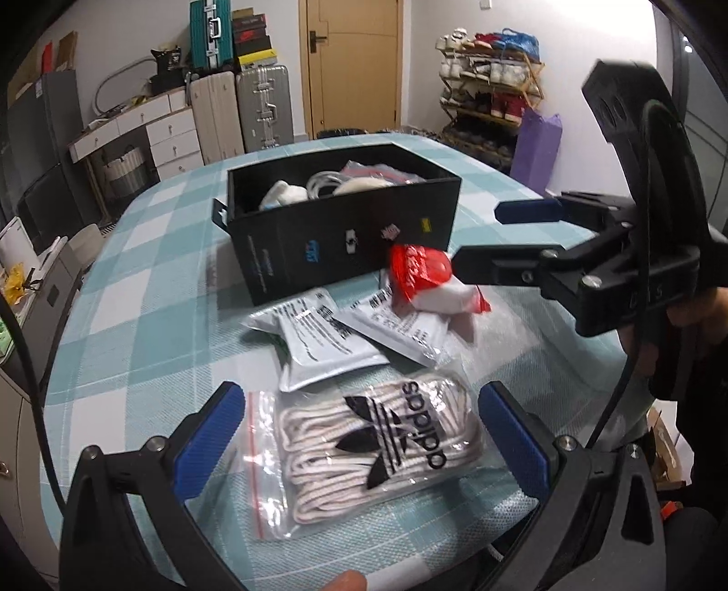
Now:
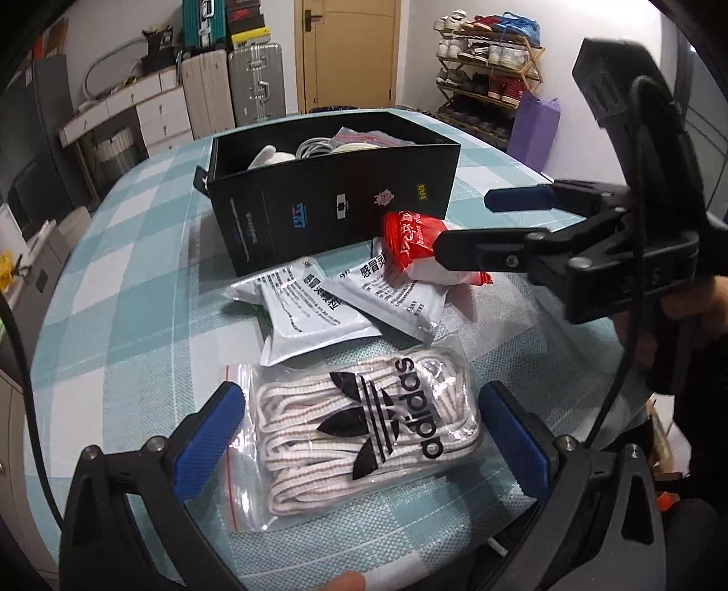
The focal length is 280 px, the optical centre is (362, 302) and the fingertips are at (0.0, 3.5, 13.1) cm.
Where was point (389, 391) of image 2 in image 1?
[397, 412]
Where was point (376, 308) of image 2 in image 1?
[384, 337]
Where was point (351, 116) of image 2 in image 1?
[358, 149]
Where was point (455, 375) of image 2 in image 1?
[457, 394]
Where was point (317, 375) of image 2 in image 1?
[334, 399]
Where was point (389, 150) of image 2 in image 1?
[395, 188]
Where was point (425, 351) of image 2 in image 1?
[430, 374]
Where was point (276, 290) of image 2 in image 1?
[292, 320]
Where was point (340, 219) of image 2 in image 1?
[349, 253]
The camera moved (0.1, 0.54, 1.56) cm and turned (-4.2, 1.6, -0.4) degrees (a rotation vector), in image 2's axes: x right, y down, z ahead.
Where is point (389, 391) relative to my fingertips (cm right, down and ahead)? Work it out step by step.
Match in image 1: (397, 412)
Lens distortion: small
Without the rotation = (397, 412) rotated by (4.2, -1.6, 0.4) degrees = (388, 389)
Disparity in y = 389 - 391 = -2 px, too small to triangulate
Depth by eye ≈ 10.9 cm
Right of the camera = (x - centre x) * depth / focal length = (389 - 362) * 10.9 / 280 = 1.1 cm
Down from the camera = (y - centre y) * depth / focal length = (391 - 302) * 10.9 / 280 = 3.5 cm
Offset = (right, down, depth) - fingertips = (1.1, 3.5, 10.9) - (0.0, 3.5, 13.1) = (1.1, 0.0, -2.2) cm
If I closed now, would that point be between the fingertips? yes
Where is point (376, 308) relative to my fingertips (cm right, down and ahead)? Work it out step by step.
Match in image 1: (384, 337)
Lens distortion: small
Without the rotation = (384, 337) rotated by (4.2, -1.6, 0.4) degrees = (376, 316)
Disparity in y = 316 - 308 = 8 px, too small to triangulate
Depth by eye ≈ 14.9 cm
Right of the camera = (x - centre x) * depth / focal length = (376 - 362) * 14.9 / 280 = 0.7 cm
Down from the camera = (y - centre y) * depth / focal length = (308 - 302) * 14.9 / 280 = 0.3 cm
Offset = (right, down, depth) - fingertips = (0.7, 0.3, 14.9) - (0.0, 3.5, 13.1) = (0.7, -3.2, 1.8) cm
If I closed now, would that point be between the fingertips? no
